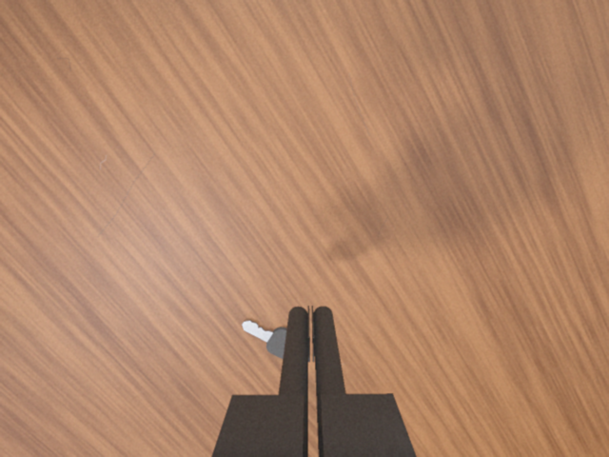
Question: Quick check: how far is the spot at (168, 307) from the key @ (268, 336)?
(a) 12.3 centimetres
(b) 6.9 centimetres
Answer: (b) 6.9 centimetres

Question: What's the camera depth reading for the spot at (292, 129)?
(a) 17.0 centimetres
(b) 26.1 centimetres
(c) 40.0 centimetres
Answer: (a) 17.0 centimetres

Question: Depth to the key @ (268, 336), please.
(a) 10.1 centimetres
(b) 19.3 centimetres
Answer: (b) 19.3 centimetres

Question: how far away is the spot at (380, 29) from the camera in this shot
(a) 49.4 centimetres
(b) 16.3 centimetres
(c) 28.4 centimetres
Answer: (b) 16.3 centimetres

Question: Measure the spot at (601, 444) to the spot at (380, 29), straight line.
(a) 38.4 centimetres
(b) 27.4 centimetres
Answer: (a) 38.4 centimetres

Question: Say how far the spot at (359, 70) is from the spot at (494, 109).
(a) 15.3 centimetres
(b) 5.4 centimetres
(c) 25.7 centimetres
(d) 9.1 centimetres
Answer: (d) 9.1 centimetres

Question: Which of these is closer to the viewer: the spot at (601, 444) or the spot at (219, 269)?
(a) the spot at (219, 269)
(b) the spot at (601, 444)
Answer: (a) the spot at (219, 269)

